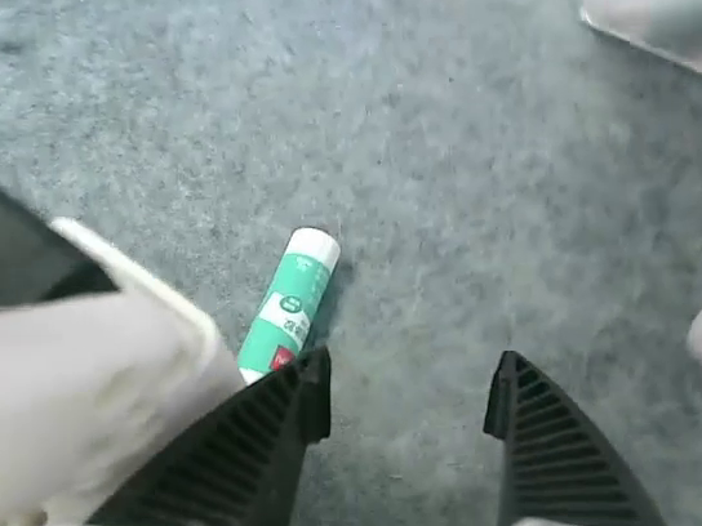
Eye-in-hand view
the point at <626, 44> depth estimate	263 millimeters.
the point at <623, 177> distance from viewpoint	229 millimeters.
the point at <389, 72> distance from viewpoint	262 millimeters.
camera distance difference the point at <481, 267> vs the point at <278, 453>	113 millimeters.
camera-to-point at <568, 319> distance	202 millimeters.
